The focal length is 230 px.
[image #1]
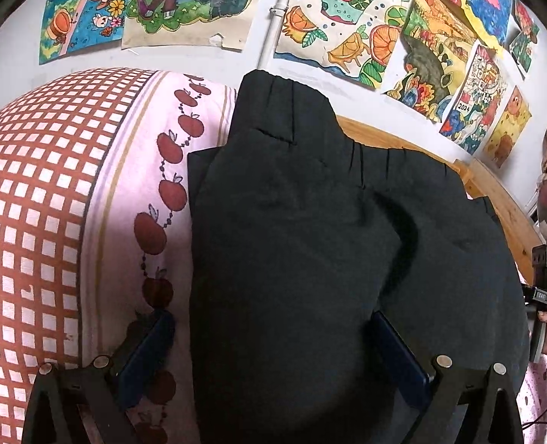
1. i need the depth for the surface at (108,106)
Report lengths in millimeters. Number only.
93
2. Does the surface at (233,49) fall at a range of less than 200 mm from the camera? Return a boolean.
false
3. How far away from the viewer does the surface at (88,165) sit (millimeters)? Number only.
75
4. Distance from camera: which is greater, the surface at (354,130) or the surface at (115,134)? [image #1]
surface at (354,130)
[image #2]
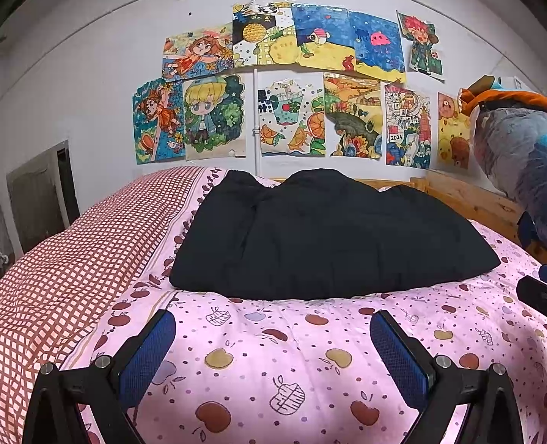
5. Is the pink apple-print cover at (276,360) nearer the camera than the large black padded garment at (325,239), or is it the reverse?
pink apple-print cover
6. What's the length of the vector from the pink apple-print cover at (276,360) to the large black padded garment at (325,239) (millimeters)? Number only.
182
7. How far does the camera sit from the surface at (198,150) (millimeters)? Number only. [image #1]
124
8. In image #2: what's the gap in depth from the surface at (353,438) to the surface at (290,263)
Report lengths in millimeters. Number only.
193
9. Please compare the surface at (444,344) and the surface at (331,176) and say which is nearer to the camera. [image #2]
surface at (444,344)
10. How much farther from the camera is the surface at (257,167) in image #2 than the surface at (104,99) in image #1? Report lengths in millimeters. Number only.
847
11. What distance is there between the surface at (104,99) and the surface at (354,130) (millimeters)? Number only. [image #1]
490
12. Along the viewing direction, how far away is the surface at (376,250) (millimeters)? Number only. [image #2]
283
